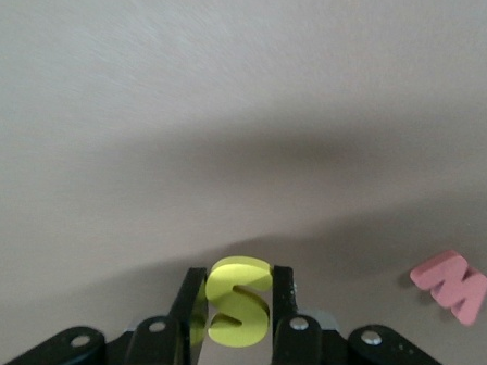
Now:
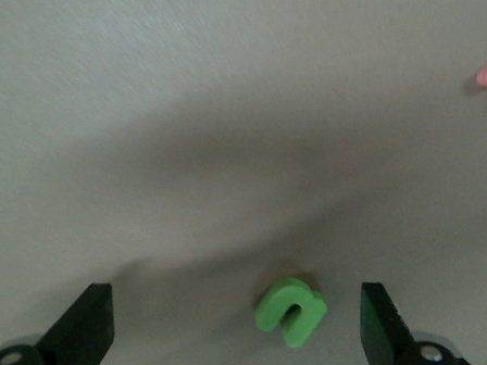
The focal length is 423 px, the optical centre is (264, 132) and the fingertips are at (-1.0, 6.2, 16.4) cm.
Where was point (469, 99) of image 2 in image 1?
[401, 290]
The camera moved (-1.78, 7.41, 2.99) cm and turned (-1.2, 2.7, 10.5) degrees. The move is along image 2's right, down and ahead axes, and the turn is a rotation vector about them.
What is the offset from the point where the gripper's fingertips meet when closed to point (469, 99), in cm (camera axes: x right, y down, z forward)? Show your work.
Same point in image 1: (401, 290)
Lens distortion: small
With the camera's turn undone = (401, 290) rotated by (1.2, -2.7, -10.5) degrees = (403, 253)
Shift in y = 253 - 99 = 154 px
Pixels from centre = 253 - 132 = 121 px
Depth = (focal length × move down - pixels from centre × move ahead) / shift = (423 × 7.41 - 121 × 2.99) / 154 = (3134.43 - 361.79) / 154 = 2772.64 / 154 = 18.0 cm
Right of the camera = (x - centre x) × depth / focal length = (469 - 264) × 18.0 / 423 = 8.7 cm
Down from the camera = (y - centre y) × depth / focal length = (99 - 132) × 18.0 / 423 = -1.4 cm
Offset = (right, down, depth) - fingertips = (8.7, -1.4, 18.0) - (-1.0, 6.2, 16.4) = (9.7, -7.6, 1.6) cm
Between the fingers? no
